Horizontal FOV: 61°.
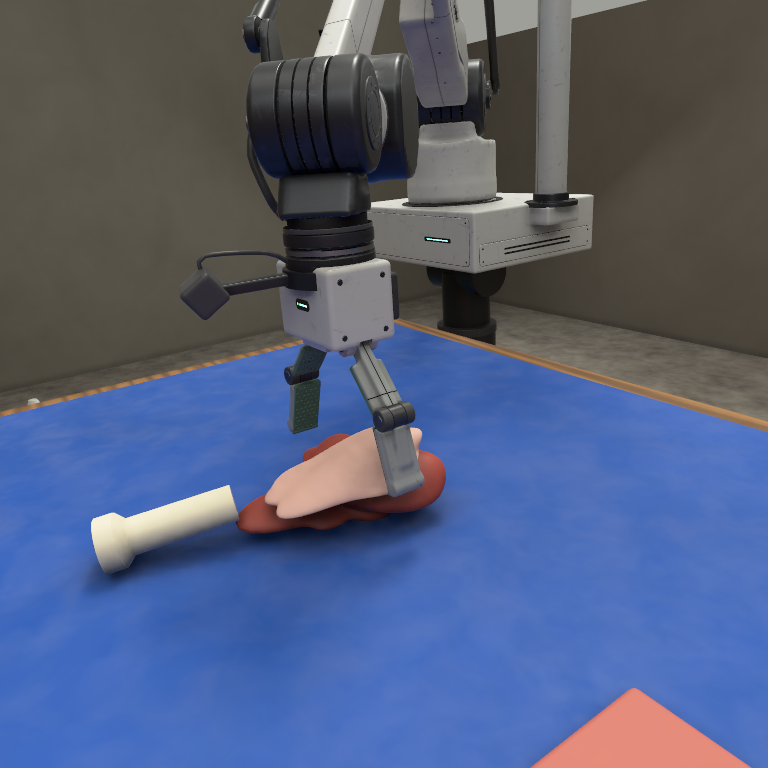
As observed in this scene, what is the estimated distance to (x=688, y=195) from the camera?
3142 millimetres

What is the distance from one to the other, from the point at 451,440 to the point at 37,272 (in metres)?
3.238

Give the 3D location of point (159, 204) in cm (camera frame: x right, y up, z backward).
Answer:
(-120.4, 96.3, -351.0)

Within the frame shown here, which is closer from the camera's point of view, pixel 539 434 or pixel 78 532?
pixel 78 532

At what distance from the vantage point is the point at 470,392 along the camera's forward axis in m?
0.742

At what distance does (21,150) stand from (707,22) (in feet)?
10.439

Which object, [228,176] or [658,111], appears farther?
[228,176]

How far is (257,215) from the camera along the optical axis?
3841mm

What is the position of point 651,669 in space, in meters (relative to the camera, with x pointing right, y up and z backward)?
(0.141, -0.150, -0.344)

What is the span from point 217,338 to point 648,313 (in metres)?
2.430

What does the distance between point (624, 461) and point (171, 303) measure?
135.94 inches

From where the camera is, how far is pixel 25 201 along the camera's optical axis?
10.342 feet

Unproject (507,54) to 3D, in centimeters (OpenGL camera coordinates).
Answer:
(72.1, 192.4, -382.1)

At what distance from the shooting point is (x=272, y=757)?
30.9cm

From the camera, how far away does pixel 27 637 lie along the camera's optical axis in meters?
0.400

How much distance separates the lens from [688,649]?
0.356 metres

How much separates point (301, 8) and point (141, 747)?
4097mm

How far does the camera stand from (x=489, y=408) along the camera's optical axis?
694mm

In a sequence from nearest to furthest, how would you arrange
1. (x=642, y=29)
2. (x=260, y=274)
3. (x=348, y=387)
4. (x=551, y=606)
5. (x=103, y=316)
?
(x=551, y=606), (x=348, y=387), (x=642, y=29), (x=103, y=316), (x=260, y=274)

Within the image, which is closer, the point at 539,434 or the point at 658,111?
the point at 539,434

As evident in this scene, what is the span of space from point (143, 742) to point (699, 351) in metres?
3.321

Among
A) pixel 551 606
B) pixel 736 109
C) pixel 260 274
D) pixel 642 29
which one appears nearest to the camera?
pixel 551 606

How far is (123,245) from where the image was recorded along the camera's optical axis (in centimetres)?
345.6
